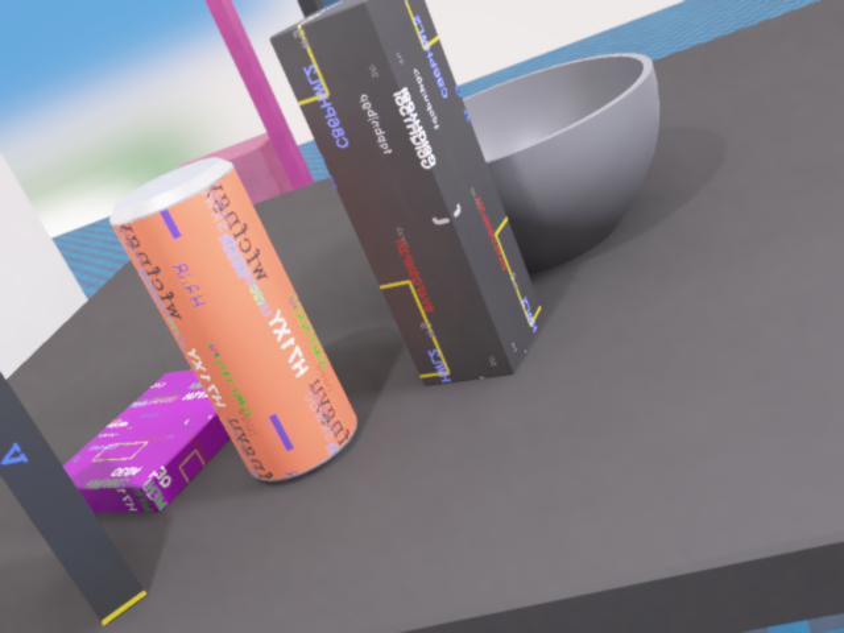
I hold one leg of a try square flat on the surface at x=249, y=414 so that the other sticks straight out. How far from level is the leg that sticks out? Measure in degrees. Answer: 0
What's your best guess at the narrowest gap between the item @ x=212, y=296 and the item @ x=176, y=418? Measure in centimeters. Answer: 3.2
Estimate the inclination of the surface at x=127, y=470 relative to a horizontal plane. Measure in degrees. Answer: 0
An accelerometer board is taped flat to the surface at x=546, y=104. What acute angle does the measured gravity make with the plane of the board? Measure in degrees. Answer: 12
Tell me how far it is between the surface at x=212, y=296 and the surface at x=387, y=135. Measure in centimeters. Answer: 9.3
